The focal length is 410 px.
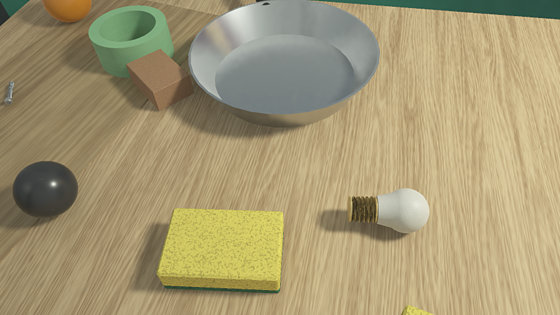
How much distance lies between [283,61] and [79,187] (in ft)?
0.994

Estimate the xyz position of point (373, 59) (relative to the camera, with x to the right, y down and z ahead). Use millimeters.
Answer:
(116, -122, 510)

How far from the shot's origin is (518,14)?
2.073m

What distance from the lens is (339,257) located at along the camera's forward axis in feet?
1.255

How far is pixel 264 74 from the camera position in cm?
55.2

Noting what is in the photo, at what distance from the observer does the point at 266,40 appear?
60.3 cm

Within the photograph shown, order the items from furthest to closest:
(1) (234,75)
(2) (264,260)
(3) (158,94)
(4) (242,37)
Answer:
(4) (242,37)
(1) (234,75)
(3) (158,94)
(2) (264,260)

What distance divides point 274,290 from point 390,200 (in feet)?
0.434

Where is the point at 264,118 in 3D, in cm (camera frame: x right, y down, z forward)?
(-1.7, -4.4, 46.3)

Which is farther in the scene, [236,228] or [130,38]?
[130,38]

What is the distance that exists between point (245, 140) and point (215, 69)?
13.5 cm

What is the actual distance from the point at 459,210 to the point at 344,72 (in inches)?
9.32

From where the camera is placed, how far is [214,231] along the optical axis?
37.0 centimetres

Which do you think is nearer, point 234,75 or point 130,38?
point 234,75

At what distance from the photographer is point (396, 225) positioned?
37.6 cm

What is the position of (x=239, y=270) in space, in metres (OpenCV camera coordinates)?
(-0.034, 0.095, 0.346)

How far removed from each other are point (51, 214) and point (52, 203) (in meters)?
0.014

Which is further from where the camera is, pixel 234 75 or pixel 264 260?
pixel 234 75

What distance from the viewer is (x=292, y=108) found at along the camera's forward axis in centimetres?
50.8

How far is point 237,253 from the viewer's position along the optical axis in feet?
1.167

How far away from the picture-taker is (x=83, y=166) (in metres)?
0.463

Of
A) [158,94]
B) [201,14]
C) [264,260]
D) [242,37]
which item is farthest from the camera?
[201,14]
